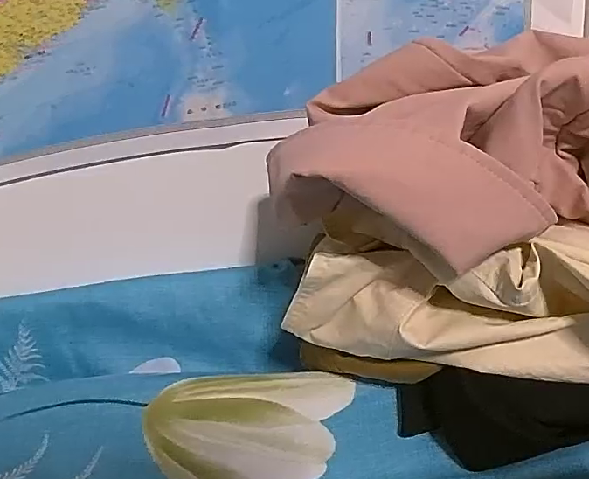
The estimated distance from the surface at (x=128, y=457) to the surface at (x=548, y=241) is 269 mm.
The surface at (x=176, y=288) has a depth from the camera of 402 mm.
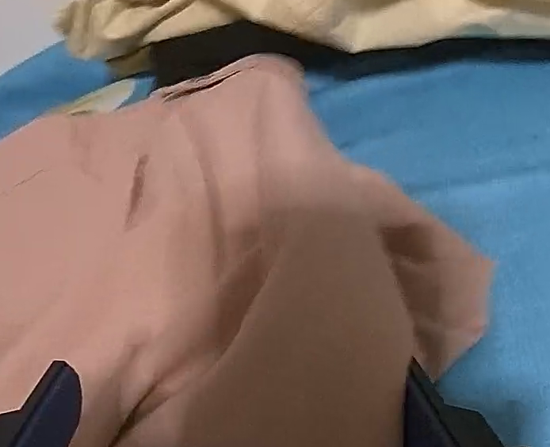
The estimated distance from the surface at (x=31, y=68) to the surface at (x=509, y=185) is 459 mm.
The surface at (x=31, y=68) has a depth from the camera of 448 mm.
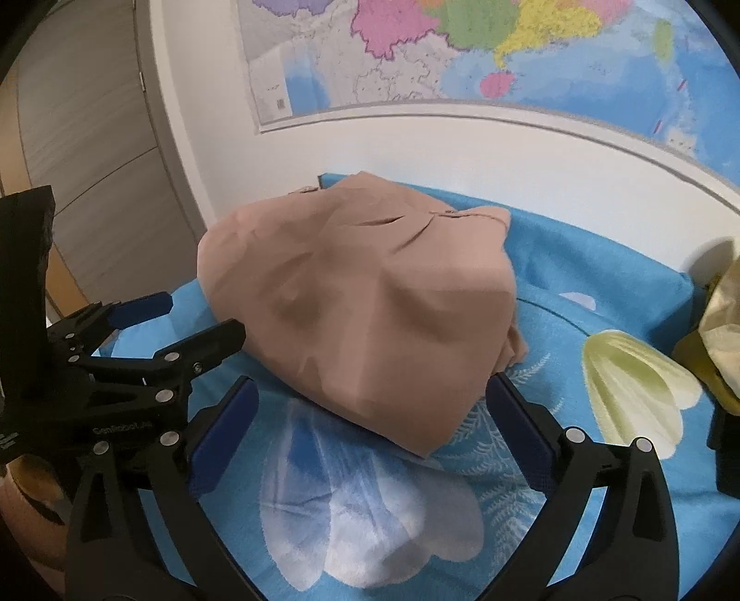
The estimated distance from the surface at (x=393, y=500) to the surface at (x=500, y=467) is 64 mm.
The surface at (x=274, y=389) has a depth from the camera of 193 mm.
